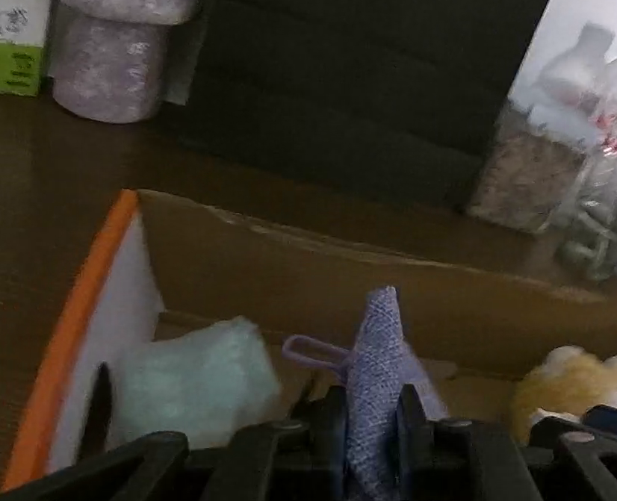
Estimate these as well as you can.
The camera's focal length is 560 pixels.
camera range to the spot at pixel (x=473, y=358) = 12 inches
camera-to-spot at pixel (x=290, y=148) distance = 19 inches
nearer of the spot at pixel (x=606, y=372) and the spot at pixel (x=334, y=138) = The spot at pixel (x=606, y=372)
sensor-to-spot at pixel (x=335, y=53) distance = 17 inches
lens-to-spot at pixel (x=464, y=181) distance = 19 inches
